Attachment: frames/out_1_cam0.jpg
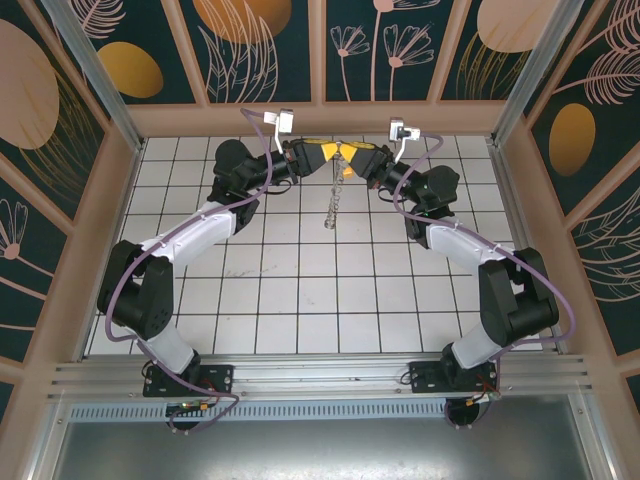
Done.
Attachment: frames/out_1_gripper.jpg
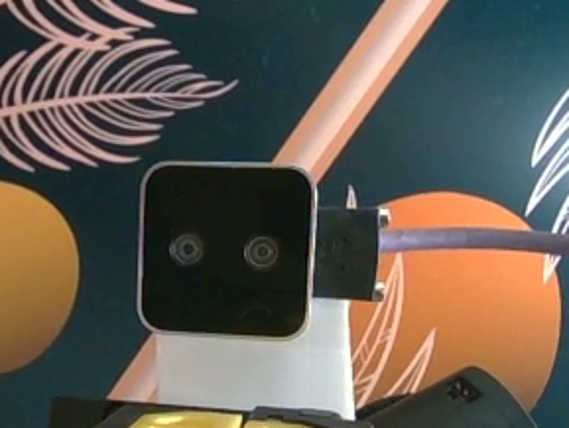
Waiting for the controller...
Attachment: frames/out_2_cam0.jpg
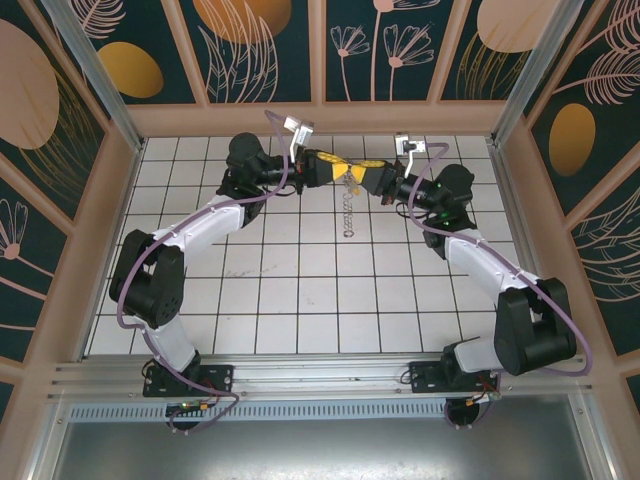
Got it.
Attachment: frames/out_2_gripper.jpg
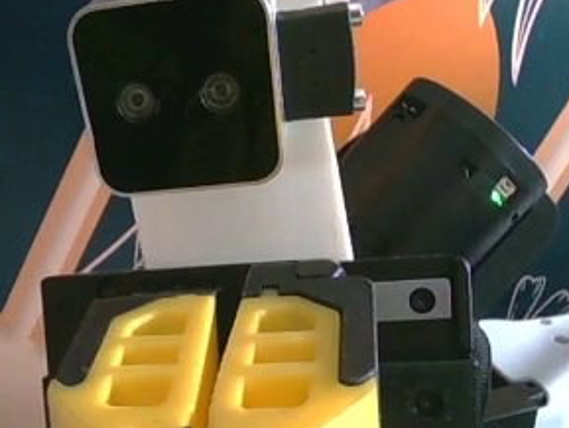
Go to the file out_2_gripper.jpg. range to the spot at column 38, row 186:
63 cm
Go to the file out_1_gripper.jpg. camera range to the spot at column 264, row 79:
67 cm
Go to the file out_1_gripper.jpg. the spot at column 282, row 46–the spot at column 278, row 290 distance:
51 cm
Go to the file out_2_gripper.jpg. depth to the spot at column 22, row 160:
63 cm
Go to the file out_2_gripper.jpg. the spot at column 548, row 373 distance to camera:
31 cm
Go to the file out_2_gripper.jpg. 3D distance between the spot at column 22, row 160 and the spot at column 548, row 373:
46 cm
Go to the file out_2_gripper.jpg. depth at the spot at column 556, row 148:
71 cm
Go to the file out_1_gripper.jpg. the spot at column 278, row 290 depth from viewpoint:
19 cm
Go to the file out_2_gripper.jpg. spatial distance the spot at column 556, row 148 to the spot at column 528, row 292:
13 cm
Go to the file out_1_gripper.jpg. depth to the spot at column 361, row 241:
19 cm
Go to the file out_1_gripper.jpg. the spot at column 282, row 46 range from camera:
67 cm
